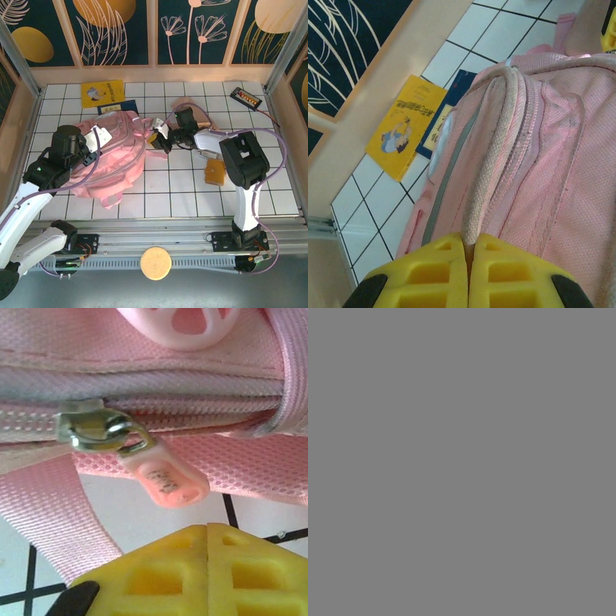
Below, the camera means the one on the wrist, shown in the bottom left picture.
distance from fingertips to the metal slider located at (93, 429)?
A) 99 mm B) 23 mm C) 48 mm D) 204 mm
C

